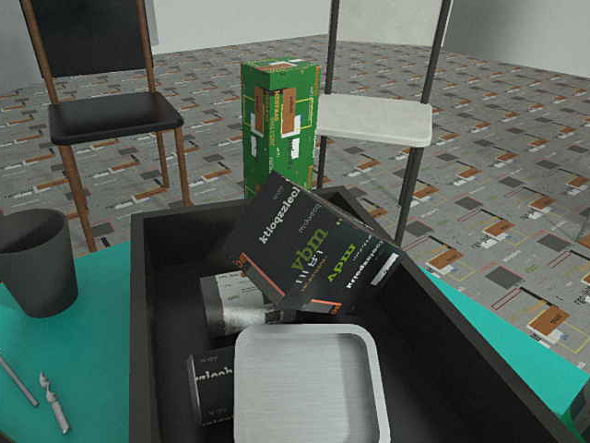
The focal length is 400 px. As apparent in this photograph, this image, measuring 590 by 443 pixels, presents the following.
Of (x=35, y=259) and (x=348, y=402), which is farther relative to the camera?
(x=35, y=259)

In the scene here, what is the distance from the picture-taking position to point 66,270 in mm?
391

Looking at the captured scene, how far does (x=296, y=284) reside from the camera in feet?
0.828

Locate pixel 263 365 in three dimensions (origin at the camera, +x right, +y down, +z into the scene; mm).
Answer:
(-23, 103, 286)

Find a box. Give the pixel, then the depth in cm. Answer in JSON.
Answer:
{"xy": [278, 120], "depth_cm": 49.6}

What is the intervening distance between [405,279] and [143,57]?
155.3 cm

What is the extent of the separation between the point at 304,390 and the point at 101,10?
1612 millimetres

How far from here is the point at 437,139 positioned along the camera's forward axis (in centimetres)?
253.0

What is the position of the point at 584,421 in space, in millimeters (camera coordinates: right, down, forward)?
(197, 136, 289)

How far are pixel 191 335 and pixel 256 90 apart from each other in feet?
0.976

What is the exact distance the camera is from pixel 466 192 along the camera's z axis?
6.479ft

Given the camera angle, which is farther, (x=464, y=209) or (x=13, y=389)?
(x=464, y=209)

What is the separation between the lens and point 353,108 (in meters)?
1.523

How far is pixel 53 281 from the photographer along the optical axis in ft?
1.243

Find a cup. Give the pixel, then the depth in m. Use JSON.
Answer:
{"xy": [36, 268], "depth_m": 0.358}

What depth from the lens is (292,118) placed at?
0.508 meters

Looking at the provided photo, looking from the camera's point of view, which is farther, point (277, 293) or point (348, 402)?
point (348, 402)

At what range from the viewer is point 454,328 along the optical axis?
327mm

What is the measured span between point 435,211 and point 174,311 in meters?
1.590
